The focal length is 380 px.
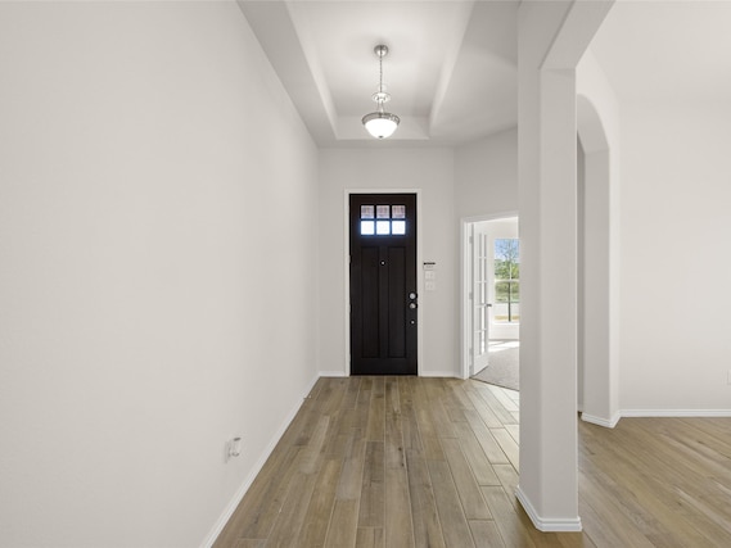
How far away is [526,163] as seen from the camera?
7.31ft

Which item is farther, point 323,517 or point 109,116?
point 323,517

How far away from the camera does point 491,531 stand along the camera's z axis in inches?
77.8

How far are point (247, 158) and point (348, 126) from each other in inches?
94.4

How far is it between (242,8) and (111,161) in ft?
5.55

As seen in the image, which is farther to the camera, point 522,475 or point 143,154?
point 522,475

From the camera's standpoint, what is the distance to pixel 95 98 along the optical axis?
1.19m

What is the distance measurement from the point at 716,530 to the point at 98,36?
3497mm

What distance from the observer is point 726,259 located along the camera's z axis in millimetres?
3484

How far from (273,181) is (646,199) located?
11.3 ft

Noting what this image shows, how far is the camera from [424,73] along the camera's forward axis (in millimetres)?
3543

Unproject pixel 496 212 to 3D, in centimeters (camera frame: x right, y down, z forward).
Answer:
(158, -74, 449)

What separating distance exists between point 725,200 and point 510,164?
80.2 inches

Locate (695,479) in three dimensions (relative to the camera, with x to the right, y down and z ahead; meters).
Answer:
(2.21, 1.37, 2.44)

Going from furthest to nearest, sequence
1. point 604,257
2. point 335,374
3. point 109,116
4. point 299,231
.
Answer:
point 335,374
point 299,231
point 604,257
point 109,116

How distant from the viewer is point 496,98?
11.8 feet

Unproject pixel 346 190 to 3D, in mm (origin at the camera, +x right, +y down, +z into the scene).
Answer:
(-243, -1100, 5016)

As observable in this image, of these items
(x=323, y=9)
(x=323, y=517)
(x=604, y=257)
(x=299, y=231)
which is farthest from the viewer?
(x=299, y=231)

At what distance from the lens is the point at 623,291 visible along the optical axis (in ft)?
11.6

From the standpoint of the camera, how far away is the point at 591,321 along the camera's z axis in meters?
3.41

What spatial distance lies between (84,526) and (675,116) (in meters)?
5.01

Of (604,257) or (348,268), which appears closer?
(604,257)

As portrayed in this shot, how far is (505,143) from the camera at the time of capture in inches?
173
